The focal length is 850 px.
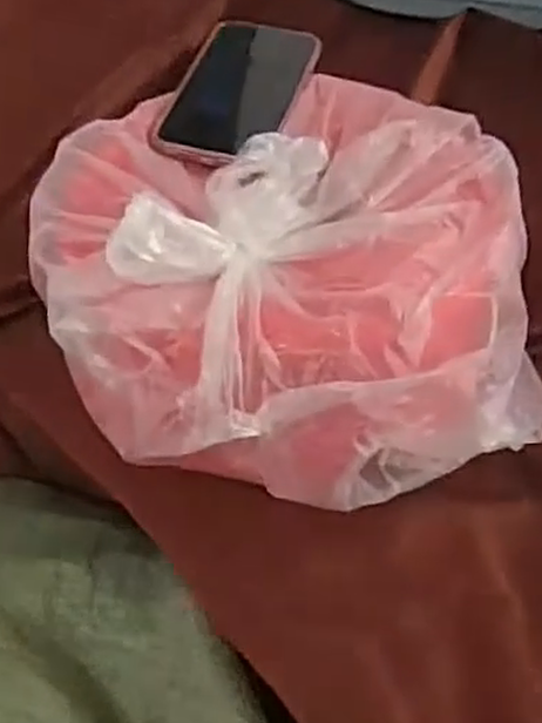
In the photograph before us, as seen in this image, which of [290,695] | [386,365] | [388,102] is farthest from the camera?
[388,102]

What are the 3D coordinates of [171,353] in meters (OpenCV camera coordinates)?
(-0.050, -0.004, 0.427)

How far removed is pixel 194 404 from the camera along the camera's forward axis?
1.313ft

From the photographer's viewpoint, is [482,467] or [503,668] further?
[482,467]

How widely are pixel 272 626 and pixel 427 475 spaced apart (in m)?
0.13

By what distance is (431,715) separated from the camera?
428mm

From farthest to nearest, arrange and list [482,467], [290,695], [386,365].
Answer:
[482,467] → [290,695] → [386,365]

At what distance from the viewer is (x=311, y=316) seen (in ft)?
1.40

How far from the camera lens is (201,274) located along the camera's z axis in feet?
1.44

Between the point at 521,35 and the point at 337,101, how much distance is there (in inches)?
13.68

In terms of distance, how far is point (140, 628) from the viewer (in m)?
0.58

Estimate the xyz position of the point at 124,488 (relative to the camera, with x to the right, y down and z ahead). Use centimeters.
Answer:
(-9.3, 8.1, 53.5)

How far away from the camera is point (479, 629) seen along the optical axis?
459 mm

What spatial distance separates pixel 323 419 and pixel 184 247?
11.5cm

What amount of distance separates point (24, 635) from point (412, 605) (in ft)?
0.85

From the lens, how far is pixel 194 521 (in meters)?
0.51

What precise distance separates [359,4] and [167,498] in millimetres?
632

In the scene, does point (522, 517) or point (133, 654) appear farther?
point (133, 654)

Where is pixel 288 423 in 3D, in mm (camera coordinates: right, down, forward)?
(8, 30, 408)

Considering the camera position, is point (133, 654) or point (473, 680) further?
point (133, 654)

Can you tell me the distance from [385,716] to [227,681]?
0.11m

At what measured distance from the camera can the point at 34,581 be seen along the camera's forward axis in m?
0.57

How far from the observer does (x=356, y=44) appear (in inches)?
36.99
